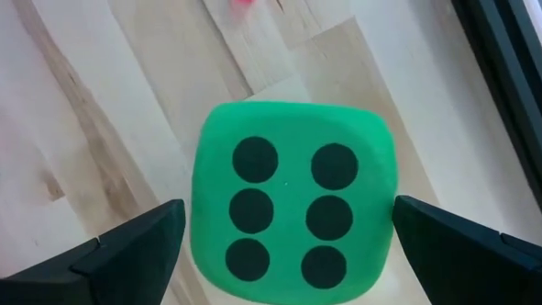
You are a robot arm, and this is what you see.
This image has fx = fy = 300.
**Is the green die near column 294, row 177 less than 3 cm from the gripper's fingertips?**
yes

